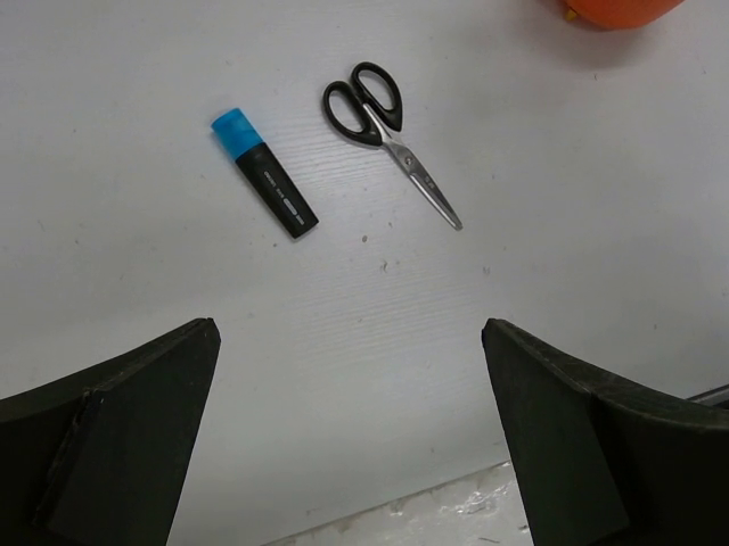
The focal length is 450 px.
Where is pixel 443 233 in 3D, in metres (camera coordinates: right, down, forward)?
(0.063, -0.038, 0.372)

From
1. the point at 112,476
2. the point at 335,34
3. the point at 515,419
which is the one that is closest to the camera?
the point at 112,476

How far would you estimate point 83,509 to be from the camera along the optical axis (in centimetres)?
8.1

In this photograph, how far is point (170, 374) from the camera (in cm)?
11.5

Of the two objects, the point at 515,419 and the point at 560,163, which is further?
the point at 560,163

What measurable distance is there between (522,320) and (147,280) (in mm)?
300

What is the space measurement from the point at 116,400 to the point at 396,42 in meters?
0.371

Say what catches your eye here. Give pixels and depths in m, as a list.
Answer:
- blue-capped highlighter (264, 173): 0.327 m

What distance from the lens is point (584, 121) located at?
41.2 cm

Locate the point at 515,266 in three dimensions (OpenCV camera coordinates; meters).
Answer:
(0.128, -0.011, 0.385)

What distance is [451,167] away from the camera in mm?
378

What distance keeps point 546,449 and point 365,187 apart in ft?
0.935

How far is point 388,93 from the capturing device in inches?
14.52

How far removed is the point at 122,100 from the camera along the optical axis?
323mm

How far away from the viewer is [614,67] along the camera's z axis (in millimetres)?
424

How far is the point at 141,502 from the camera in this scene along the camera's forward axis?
0.329 ft

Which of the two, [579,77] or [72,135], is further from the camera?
[579,77]

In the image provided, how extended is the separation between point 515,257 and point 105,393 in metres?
0.351
